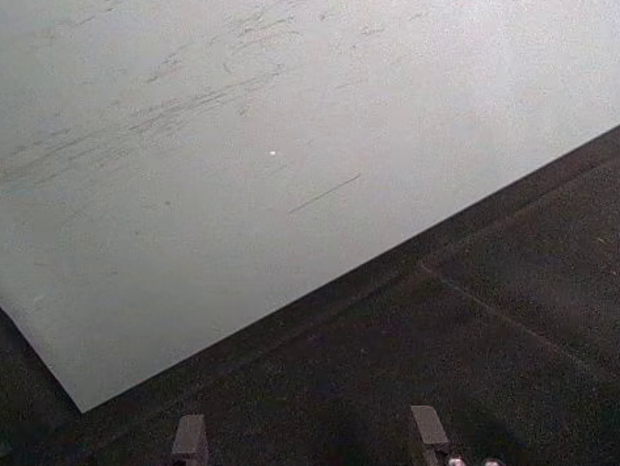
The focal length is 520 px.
(1) Would you say the surface at (x=139, y=401) sits under 200 millimetres away from the camera? Return JSON.
Solution: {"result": false}
(2) Is the surface at (x=581, y=116) more remote from the camera than the surface at (x=587, y=187)? Return JSON.
Solution: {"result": true}
(3) Please tell me the depth of the surface at (x=467, y=394) as seen from the camera. Report lengths in mm. No need to be exact. Return JSON.
Solution: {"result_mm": 307}
(4) Can you see whether the surface at (x=71, y=230) or the surface at (x=357, y=147) is farther from the camera? Return JSON.
Solution: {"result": "surface at (x=357, y=147)"}
